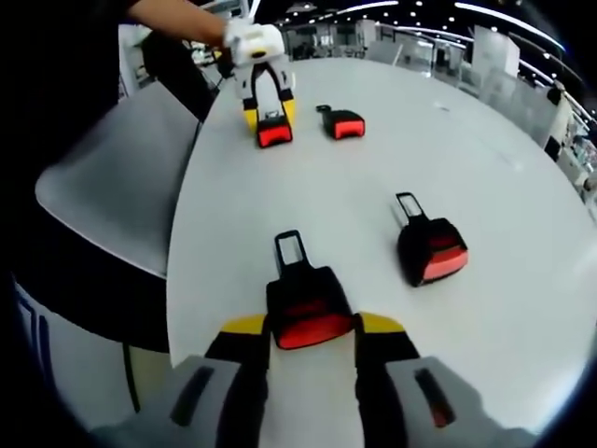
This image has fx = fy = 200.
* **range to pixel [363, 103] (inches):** 14.3
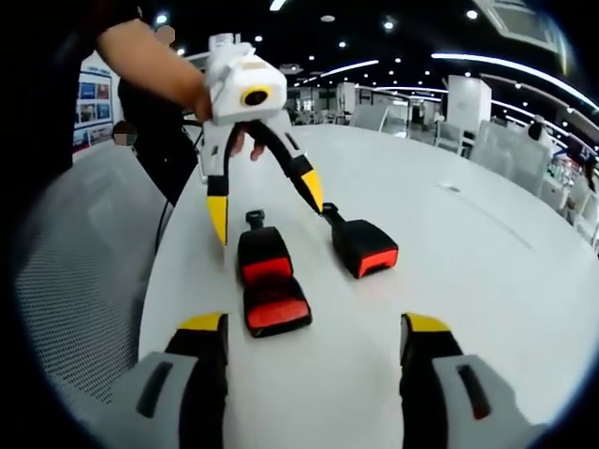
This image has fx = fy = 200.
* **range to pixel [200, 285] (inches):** 7.1
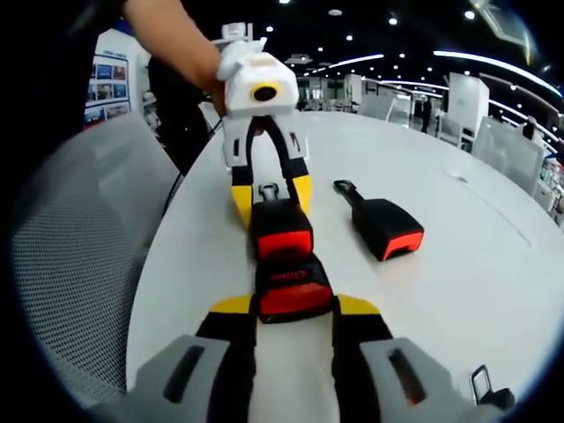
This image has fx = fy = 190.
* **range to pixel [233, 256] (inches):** 6.4
